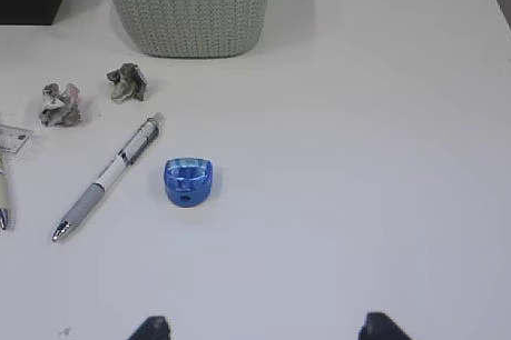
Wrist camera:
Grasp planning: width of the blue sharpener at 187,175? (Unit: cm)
I'd say 3.5 cm.
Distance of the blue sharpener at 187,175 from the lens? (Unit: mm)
Around 426 mm.
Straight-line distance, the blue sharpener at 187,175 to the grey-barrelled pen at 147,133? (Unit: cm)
Estimated: 6.6 cm.
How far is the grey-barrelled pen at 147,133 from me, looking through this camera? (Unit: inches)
18.2 in or so.
